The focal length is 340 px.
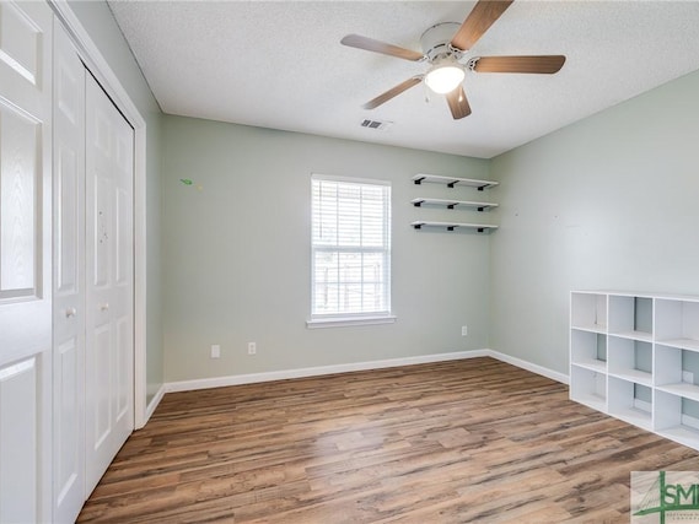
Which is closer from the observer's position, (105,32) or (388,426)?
(105,32)

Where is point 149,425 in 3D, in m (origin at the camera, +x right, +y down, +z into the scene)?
(-1.49, 1.22, 2.58)

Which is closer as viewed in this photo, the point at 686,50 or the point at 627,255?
the point at 686,50

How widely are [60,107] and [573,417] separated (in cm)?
369

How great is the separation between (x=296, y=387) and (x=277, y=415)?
24.1 inches

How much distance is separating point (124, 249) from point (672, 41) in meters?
3.76

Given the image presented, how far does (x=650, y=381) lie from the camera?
2.39m

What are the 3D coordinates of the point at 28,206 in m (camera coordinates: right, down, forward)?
(-1.09, -0.19, 1.20)

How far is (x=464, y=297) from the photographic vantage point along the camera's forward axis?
4.27 m

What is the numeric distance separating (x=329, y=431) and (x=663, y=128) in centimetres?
348

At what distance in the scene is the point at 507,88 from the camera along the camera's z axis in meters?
2.63

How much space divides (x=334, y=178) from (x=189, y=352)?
7.56ft

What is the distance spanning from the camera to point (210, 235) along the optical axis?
3.37m

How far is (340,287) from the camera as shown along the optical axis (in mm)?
3802

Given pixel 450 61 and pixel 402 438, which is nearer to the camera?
pixel 450 61

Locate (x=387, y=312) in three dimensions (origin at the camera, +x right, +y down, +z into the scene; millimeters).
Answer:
(459, 596, 3948)

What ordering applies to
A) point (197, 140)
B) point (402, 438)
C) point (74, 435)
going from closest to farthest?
point (74, 435), point (402, 438), point (197, 140)

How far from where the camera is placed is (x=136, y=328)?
248cm

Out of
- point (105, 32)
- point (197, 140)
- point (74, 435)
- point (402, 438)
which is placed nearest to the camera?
point (74, 435)

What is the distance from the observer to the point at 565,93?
2.70 metres

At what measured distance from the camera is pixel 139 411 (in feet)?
8.25

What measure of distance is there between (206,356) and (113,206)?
1.79 m

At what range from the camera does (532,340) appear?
12.2ft
